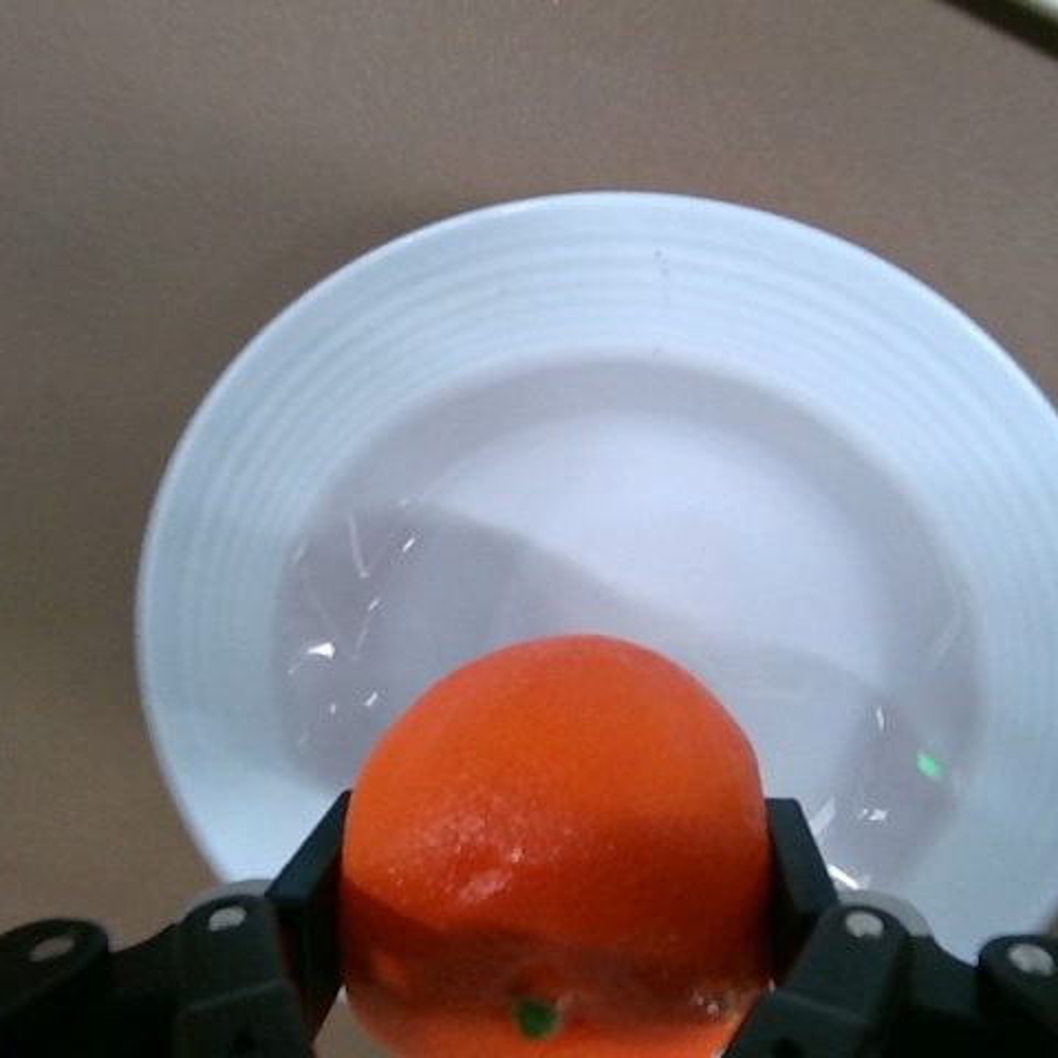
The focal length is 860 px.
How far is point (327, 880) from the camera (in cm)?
12.6
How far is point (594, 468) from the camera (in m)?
0.190
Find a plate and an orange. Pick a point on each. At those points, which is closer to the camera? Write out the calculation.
Plate: pixel (642, 422), depth ≈ 18.5 cm
Orange: pixel (552, 827), depth ≈ 11.9 cm
Comparison: 11.9 < 18.5
Closer to the camera: orange
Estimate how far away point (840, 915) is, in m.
0.114
